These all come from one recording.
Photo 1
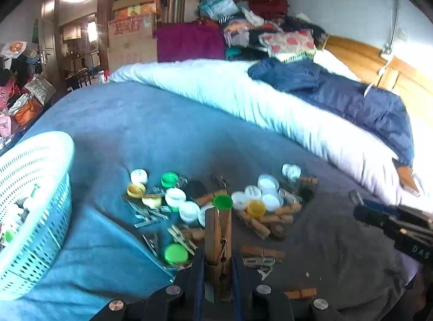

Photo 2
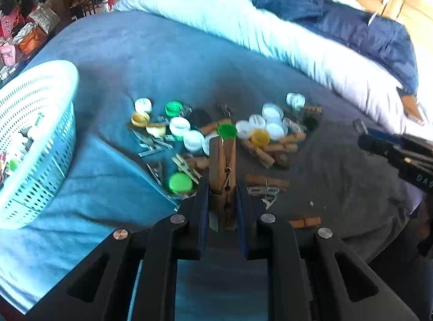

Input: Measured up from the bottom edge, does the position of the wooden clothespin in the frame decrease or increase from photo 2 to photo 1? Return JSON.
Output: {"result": "decrease"}
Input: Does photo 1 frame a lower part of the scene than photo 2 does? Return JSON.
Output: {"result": "no"}
